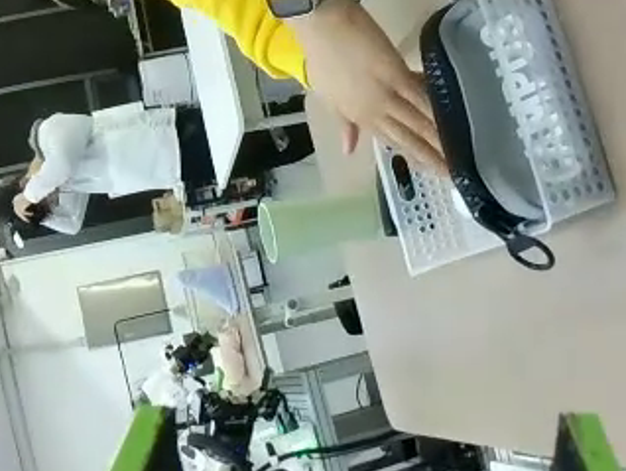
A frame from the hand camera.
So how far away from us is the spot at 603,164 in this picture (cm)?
About 50.1cm
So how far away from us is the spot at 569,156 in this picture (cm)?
About 48.0cm
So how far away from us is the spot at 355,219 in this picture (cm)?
About 96.6cm
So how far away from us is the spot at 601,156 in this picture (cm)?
About 50.3cm
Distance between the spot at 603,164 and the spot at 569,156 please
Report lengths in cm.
About 4.1cm
